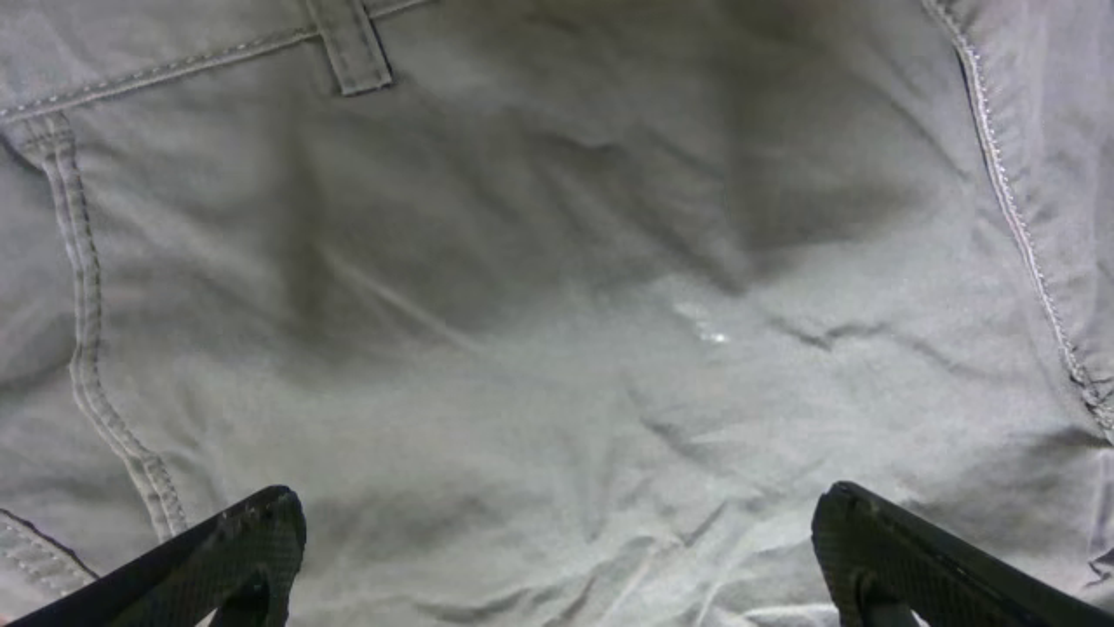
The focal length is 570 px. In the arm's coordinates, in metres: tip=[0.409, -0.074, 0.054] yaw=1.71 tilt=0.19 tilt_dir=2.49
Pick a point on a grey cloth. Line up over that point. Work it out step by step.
Grey cloth: at (550, 276)
Going straight down, the gripper lands at: (528, 365)
Offset right in the image ≈ 0.006 m
Offset up in the image ≈ 0.025 m
Image right, in the arm's axes = (cos(yaw), sin(yaw)) = (cos(1.71), sin(1.71)) = (-0.139, 0.990)
Image up, in the arm's axes = (-sin(yaw), cos(yaw)) = (-0.990, -0.139)
Move = offset right × image right + offset up × image up = 0.006 × (-0.139, 0.990) + 0.025 × (-0.990, -0.139) = (-0.026, 0.002) m
New position = tip + move = (0.409, -0.074) + (-0.026, 0.002) = (0.383, -0.072) m
Distance to move = √((-0.026)² + 0.002²) = 0.026 m
Lined up already (within 0.02 m)? 0.026 ≥ 0.02, so no
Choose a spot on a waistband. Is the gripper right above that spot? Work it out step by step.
Waistband: at (87, 49)
Going straight down, the gripper lands at: (528, 365)
Offset right in the image ≈ -0.092 m
Offset up in the image ≈ 0.077 m
Image right, in the arm's axes = (cos(yaw), sin(yaw)) = (cos(1.71), sin(1.71)) = (-0.139, 0.990)
Image up, in the arm's axes = (-sin(yaw), cos(yaw)) = (-0.990, -0.139)
Move = offset right × image right + offset up × image up = -0.092 × (-0.139, 0.990) + 0.077 × (-0.990, -0.139) = (-0.063, -0.102) m
New position = tip + move = (0.409, -0.074) + (-0.063, -0.102) = (0.346, -0.176) m
Distance to move = √((-0.063)² + (-0.102)²) = 0.120 m
Lined up (within 0.02 m)? 0.120 ≥ 0.02, so no
